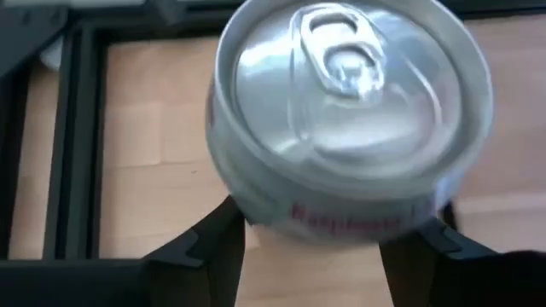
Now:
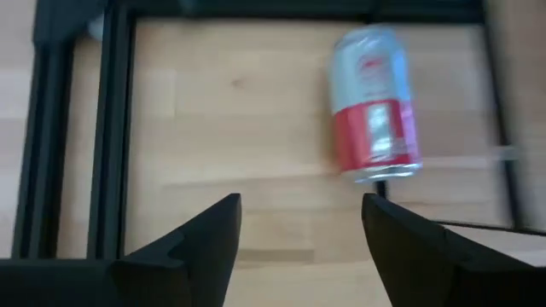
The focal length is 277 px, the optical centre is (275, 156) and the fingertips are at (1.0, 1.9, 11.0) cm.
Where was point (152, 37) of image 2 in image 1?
[129, 66]
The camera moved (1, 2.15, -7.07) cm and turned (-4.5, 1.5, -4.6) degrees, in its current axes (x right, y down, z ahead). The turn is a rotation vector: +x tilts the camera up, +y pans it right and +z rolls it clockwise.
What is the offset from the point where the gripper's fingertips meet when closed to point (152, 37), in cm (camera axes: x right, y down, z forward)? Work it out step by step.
In image 1: (129, 66)
Lens distortion: small
Without the rotation = (129, 66) rotated by (4.5, -1.5, 4.6) degrees = (124, 27)
Parallax in x = 124 - 152 = -28 px
Pixels from centre = 124 - 275 = -151 px
Depth = (focal length × move right - pixels from centre × move ahead) / parallax = (277 × 1 - (-151) × (-7.07)) / (-28) = (277 - 1067.57) / (-28) = -790.57 / (-28) = 28.2 cm
Right of the camera = (x - centre x) × depth / focal length = (152 - 275) × 28.2 / 277 = -12.5 cm
Down from the camera = (y - centre y) × depth / focal length = (37 - 156) × 28.2 / 277 = -12.1 cm
From the fingertips = (right, down, depth) - fingertips = (-12.5, -12.1, 28.2) - (1.0, 1.9, 11.0) = (-13.5, -14.0, 17.2) cm
Between the fingers? no
